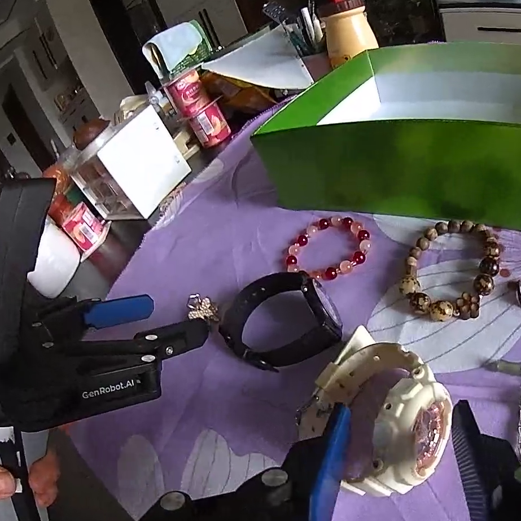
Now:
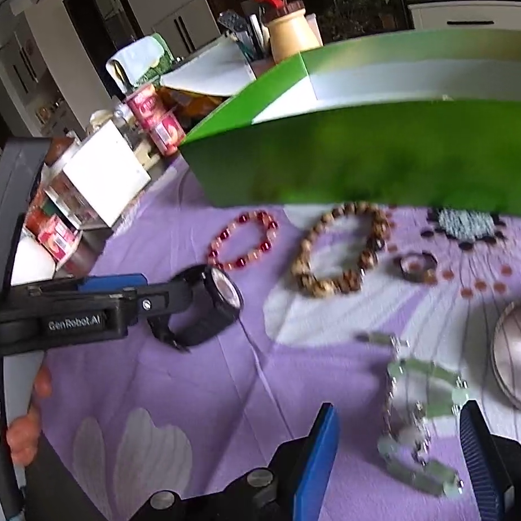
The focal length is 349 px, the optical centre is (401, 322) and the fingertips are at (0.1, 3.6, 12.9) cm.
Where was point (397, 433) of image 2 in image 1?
out of view
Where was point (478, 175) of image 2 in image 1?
out of view
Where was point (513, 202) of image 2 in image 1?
out of view
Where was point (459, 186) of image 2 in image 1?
out of view
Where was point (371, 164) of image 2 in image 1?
[466, 181]
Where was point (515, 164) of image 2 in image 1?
out of view
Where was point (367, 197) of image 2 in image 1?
[469, 216]
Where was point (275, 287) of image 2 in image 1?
[378, 304]
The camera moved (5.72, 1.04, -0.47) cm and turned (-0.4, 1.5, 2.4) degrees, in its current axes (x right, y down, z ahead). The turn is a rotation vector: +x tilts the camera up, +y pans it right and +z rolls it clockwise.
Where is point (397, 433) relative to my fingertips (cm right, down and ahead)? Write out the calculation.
In image 1: out of view, so can't triangulate
Depth by eye ≈ 14.0 cm
Right of the camera ≈ -0.2 cm
Down from the camera ≈ 4.6 cm
From the fingertips = (right, down, depth) - fingertips = (-0.2, 4.6, 14.0) - (0.1, 3.6, 12.9) = (-0.3, 1.0, 1.1) cm
Would the fingertips close on that exact spot? maybe
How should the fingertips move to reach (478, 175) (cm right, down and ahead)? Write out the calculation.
In image 1: out of view, so can't triangulate
Depth by eye ≈ 17.4 cm
Right of the camera ≈ 4.2 cm
Down from the camera ≈ -8.0 cm
From the fingertips = (right, down, depth) - fingertips = (4.2, -8.0, 17.4) - (0.1, 3.6, 12.9) = (4.1, -11.6, 4.5) cm
Would the fingertips close on that exact spot? no
